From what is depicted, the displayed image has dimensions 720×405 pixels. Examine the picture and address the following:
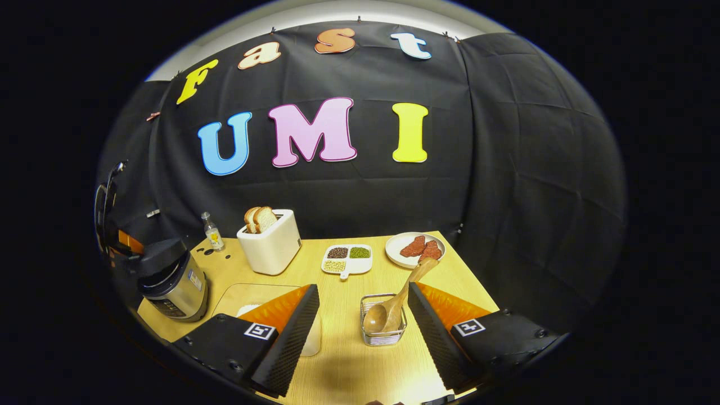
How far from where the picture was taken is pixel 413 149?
2.466 feet

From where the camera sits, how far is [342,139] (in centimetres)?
69.5

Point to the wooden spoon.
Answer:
(396,304)

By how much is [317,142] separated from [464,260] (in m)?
1.08

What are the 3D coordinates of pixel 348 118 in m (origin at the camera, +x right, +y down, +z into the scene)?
(-0.049, -0.413, 0.666)

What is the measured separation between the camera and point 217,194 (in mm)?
665

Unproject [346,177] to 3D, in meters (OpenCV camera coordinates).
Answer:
(-0.059, -0.140, 0.750)

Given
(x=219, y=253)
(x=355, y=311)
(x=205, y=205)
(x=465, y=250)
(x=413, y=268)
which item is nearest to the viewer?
(x=355, y=311)

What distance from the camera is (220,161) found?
0.62m

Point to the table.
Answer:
[349,365]

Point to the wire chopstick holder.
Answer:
(382,322)

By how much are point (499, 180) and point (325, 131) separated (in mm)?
860

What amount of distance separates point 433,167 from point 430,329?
843 mm

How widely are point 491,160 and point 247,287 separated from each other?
1130 mm

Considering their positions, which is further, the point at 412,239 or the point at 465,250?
the point at 465,250

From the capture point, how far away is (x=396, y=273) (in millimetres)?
478

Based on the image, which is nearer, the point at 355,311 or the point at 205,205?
the point at 355,311

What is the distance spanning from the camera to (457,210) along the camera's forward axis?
2.985ft

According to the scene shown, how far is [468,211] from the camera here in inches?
35.66

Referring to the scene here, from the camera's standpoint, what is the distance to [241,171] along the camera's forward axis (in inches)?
25.96
